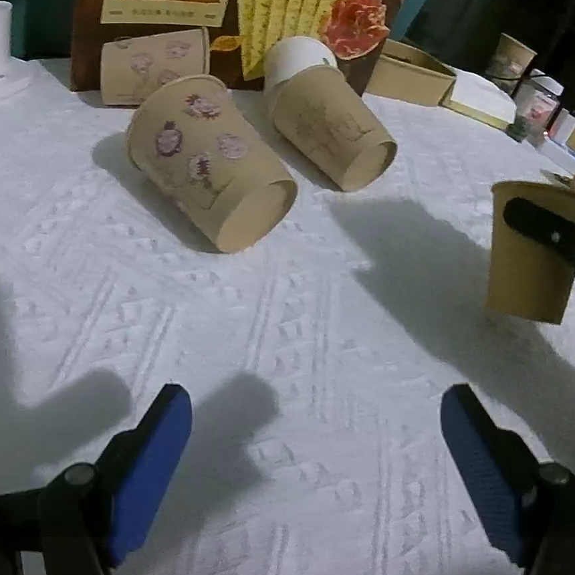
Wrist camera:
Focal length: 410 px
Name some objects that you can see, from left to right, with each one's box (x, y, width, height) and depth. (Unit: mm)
brown cardboard tray: [366, 40, 89, 66]; 475 mm
small plastic jar: [514, 70, 50, 69]; 603 mm

